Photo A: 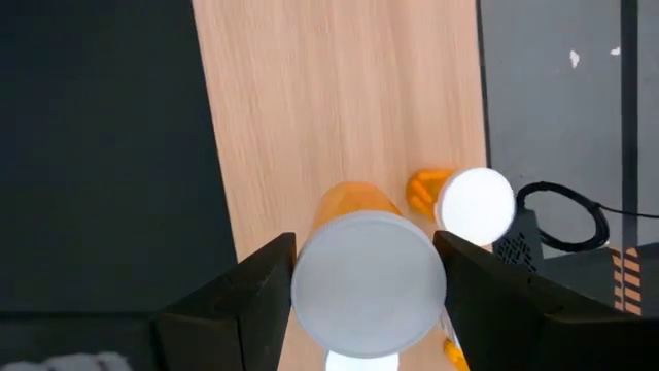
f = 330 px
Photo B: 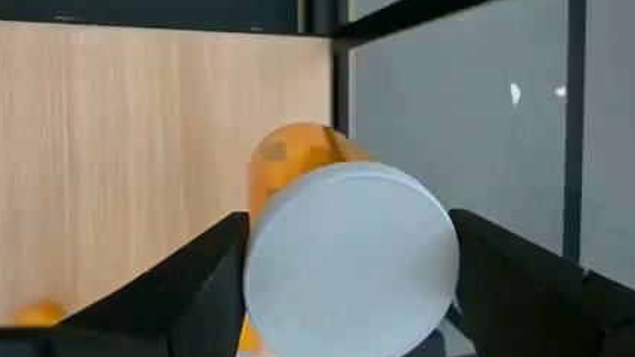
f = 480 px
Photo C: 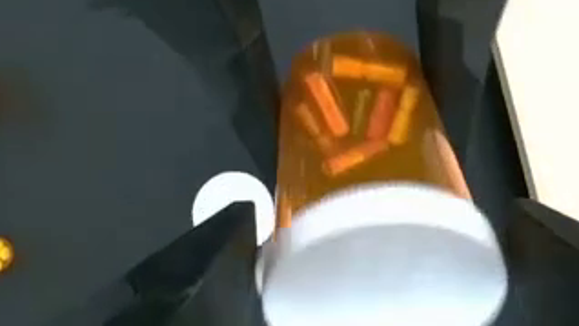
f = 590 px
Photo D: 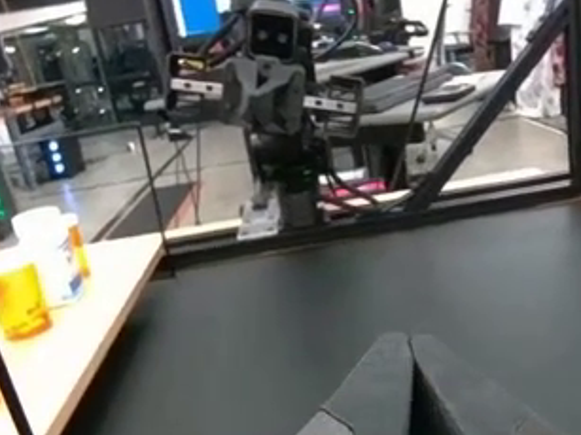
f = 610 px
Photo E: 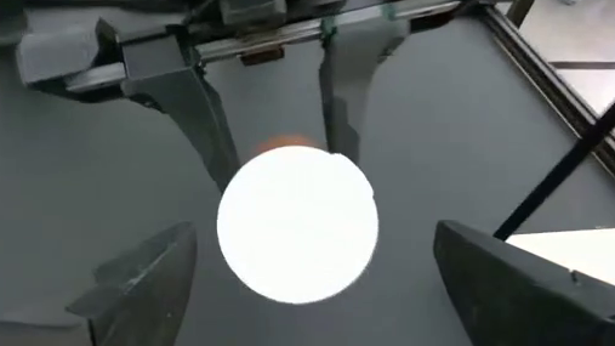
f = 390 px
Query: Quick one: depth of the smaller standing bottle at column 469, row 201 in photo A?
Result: Its depth is about 18.7 cm.
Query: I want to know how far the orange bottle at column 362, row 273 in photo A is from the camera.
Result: Estimated at 9.6 cm.
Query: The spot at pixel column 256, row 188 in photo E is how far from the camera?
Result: About 10.4 cm.
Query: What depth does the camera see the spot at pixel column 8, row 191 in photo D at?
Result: It's roughly 439.1 cm from the lens.
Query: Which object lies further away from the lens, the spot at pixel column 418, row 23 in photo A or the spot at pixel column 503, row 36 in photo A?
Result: Looks like the spot at pixel column 503, row 36 in photo A.
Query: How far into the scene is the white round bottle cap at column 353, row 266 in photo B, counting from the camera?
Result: The camera is 9.6 cm from the white round bottle cap at column 353, row 266 in photo B.
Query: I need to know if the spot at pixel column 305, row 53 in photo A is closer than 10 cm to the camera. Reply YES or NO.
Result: NO.
